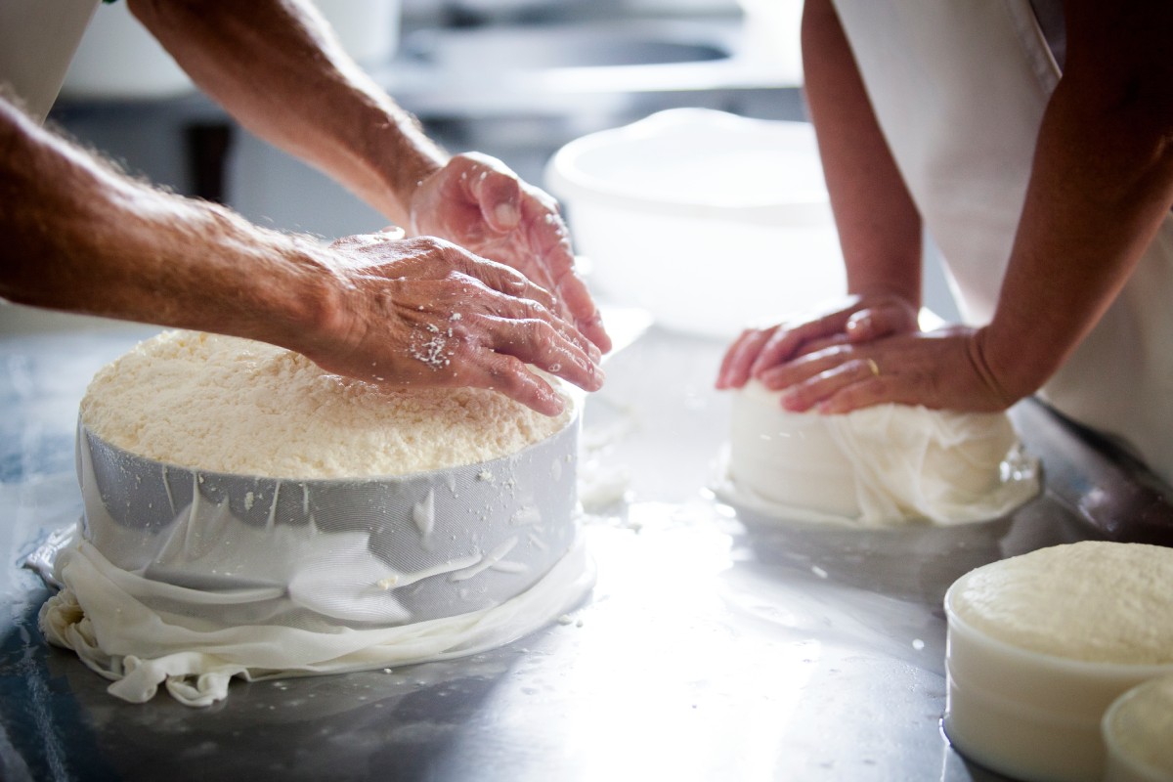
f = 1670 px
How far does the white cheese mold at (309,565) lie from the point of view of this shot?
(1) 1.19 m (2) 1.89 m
(1) 1.19 m
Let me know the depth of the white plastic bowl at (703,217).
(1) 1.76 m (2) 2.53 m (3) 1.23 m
(1) 1.76 m
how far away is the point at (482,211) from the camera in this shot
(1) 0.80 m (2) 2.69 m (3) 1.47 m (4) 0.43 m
(3) 1.47 m
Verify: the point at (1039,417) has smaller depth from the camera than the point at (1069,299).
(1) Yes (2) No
(2) No
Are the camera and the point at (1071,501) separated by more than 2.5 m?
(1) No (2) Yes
(1) No
